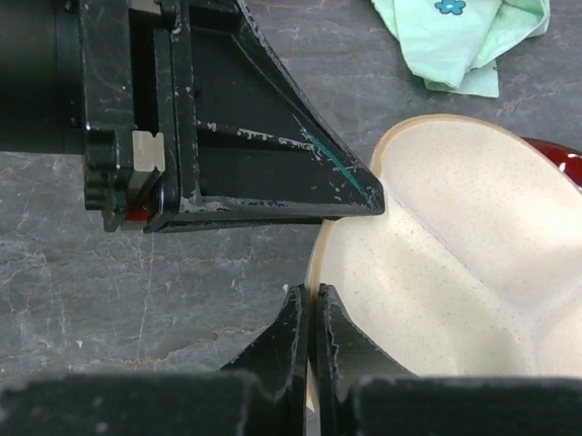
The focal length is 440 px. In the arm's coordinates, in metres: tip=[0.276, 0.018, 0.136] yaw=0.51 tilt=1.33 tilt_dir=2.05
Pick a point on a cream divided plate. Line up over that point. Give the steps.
Cream divided plate: at (487, 288)
Going straight down, the gripper lands at: (285, 362)
Gap right in the picture ≈ 0.084 m
Gap up in the picture ≈ 0.019 m
Picture right, in the arm's axes = (cos(yaw), sin(yaw)) = (cos(0.51), sin(0.51)) = (0.873, 0.488)
Picture up, in the arm's axes = (-sin(yaw), cos(yaw)) = (-0.488, 0.873)
Move = gap right * picture right + gap up * picture up = 0.084 * (0.873, 0.488) + 0.019 * (-0.488, 0.873) = (0.064, 0.058) m
Goal = tip + move = (0.276, 0.018) + (0.064, 0.058) = (0.340, 0.076) m
Length of the move = sqrt(0.064^2 + 0.058^2) = 0.086 m
Lined up already (within 0.02 m)? 0.086 >= 0.02, so no
